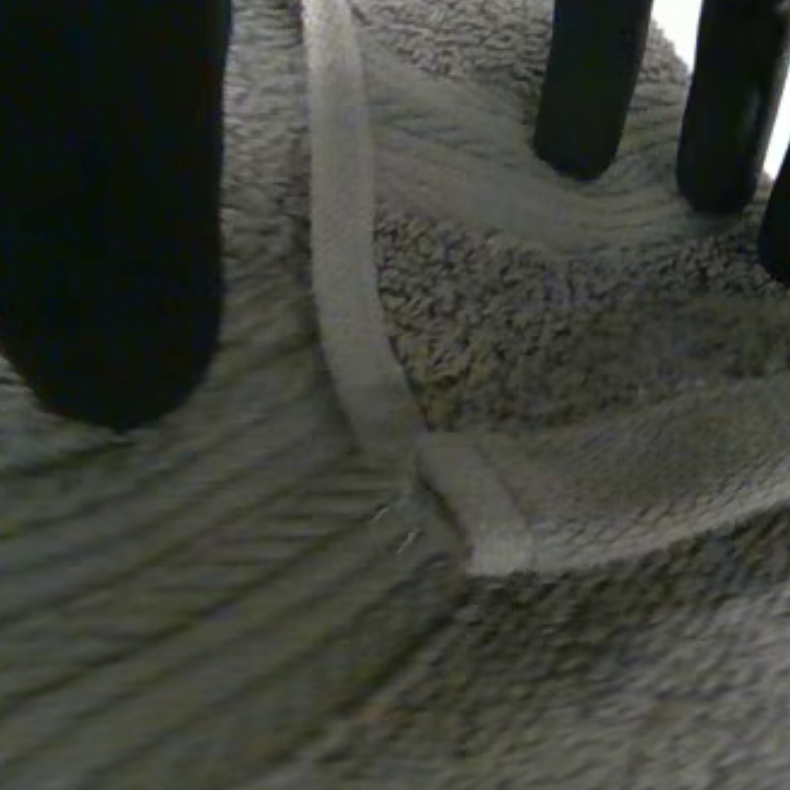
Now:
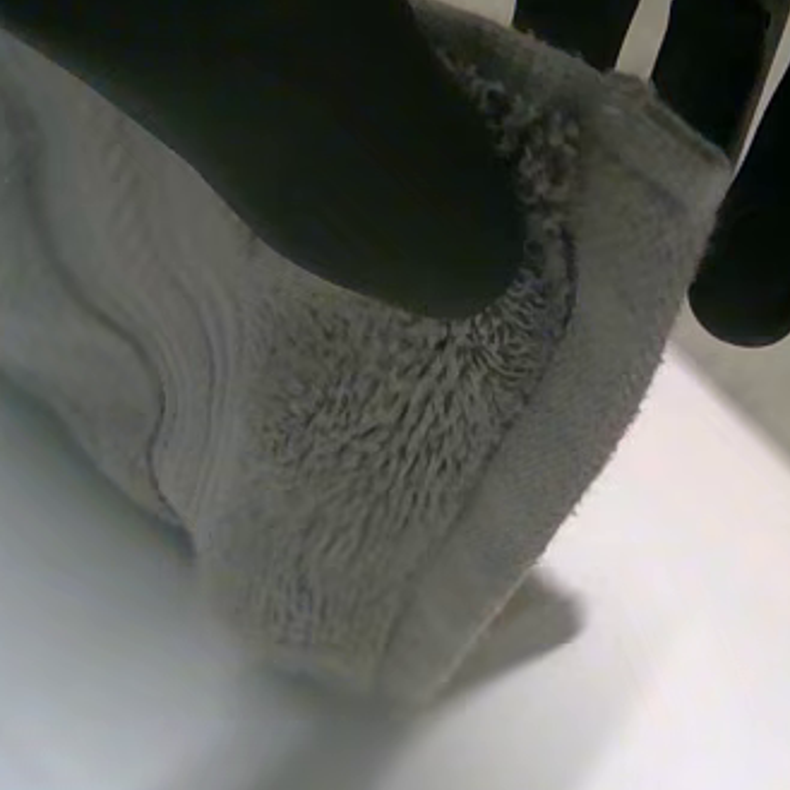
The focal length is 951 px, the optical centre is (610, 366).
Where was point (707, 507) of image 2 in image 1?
out of view
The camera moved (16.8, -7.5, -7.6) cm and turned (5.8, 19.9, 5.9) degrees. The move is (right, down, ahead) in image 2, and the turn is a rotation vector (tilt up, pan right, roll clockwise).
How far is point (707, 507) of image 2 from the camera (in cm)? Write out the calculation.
In image 1: out of view, so can't triangulate
Depth by eye ≈ 63.4 cm
